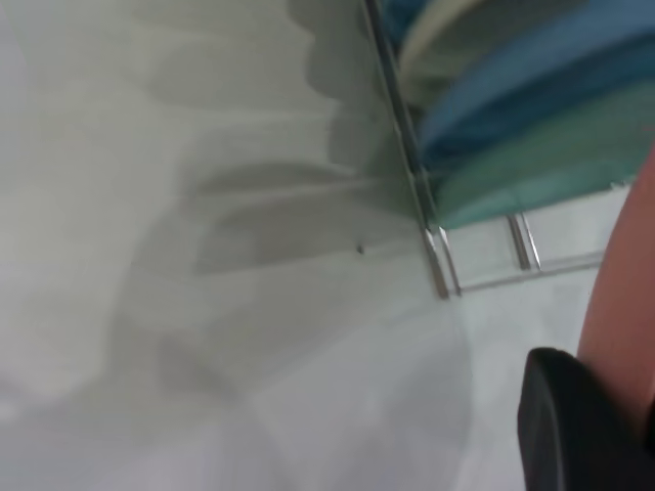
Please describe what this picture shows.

The picture shows a wire rack holding blue, green and beige plates on a pale surface, with a reddish object and a dark gripper part at the right edge.

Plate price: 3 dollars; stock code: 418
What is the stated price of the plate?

The stated price of the plate is 3 dollars.

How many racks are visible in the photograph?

There is one rack visible.

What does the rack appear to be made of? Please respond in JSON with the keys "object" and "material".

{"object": "rack", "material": "metal"}

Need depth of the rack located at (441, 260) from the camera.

33.1 centimeters

